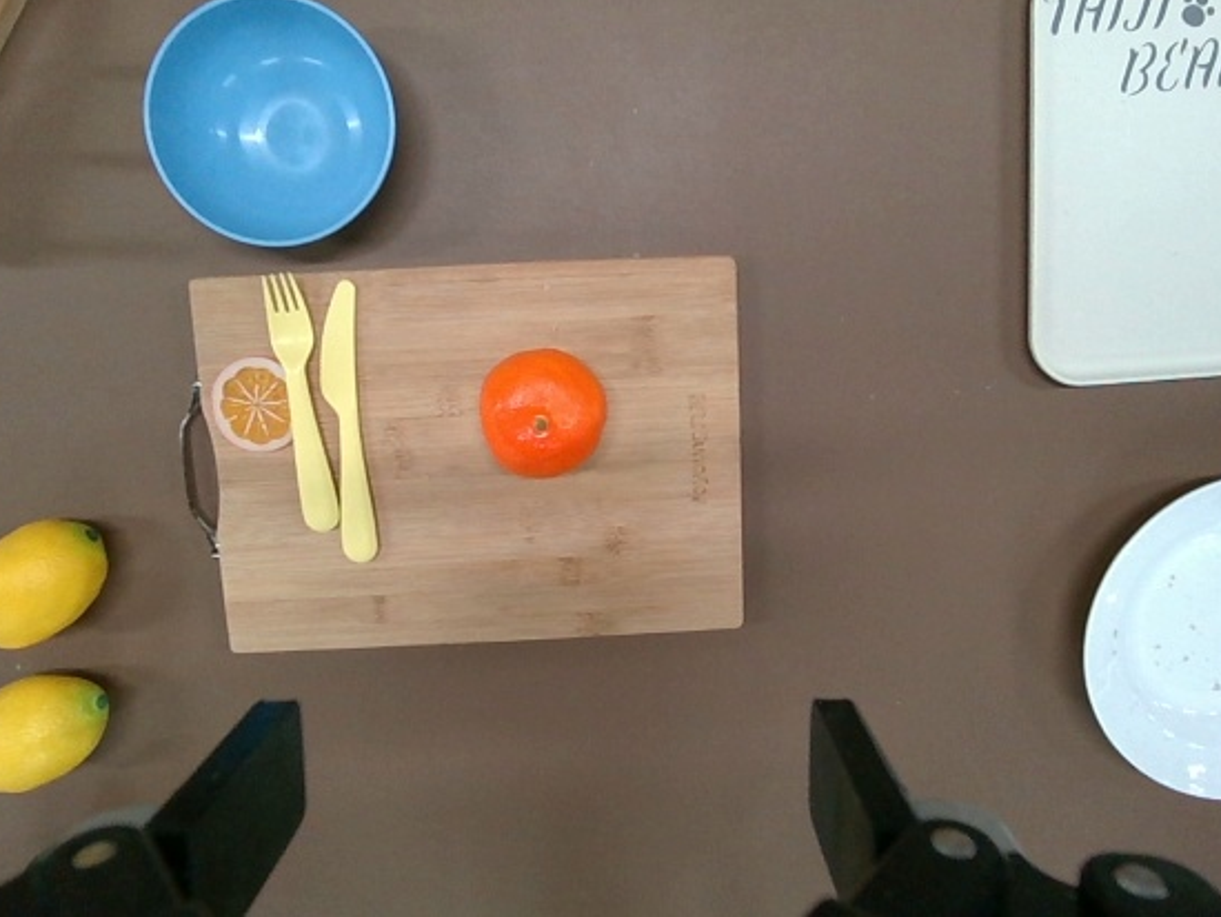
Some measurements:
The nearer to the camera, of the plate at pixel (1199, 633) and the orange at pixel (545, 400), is the orange.
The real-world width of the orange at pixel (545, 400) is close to 72 millimetres.
